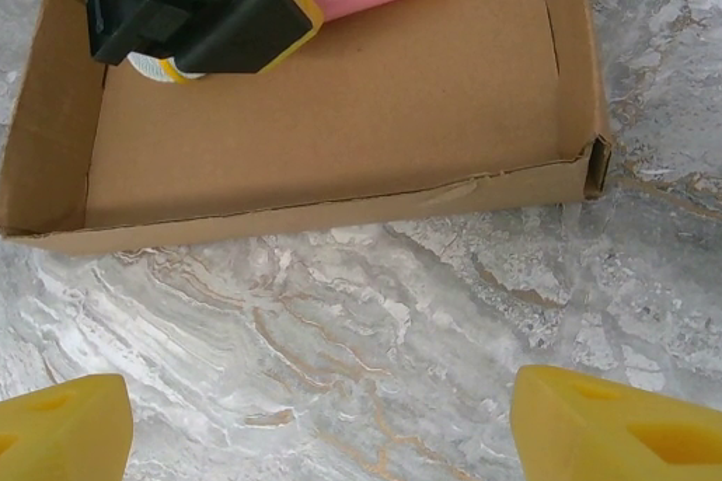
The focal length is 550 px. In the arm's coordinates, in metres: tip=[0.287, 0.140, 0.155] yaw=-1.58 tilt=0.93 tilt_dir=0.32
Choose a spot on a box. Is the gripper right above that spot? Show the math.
Box: at (450, 100)
Spot straight below the gripper: (464, 415)
Offset right in the image: about 0.011 m, after correcting for the viewing angle (in raw pixels, the point is left of the landing spot)
Offset up in the image: about 0.137 m
Image right, in the arm's axes = (cos(yaw), sin(yaw)) = (cos(-1.58), sin(-1.58)) = (-0.009, -1.000)
Image up, in the arm's axes = (-sin(yaw), cos(yaw)) = (1.000, -0.009)
Move = offset right * image right + offset up * image up = 0.011 * (-0.009, -1.000) + 0.137 * (1.000, -0.009) = (0.137, -0.012) m
Goal = tip + move = (0.287, 0.140) + (0.137, -0.012) = (0.424, 0.128) m
Length of the move = sqrt(0.137^2 + (-0.012)^2) = 0.138 m
Lined up (within 0.02 m)? 0.138 >= 0.02, so no
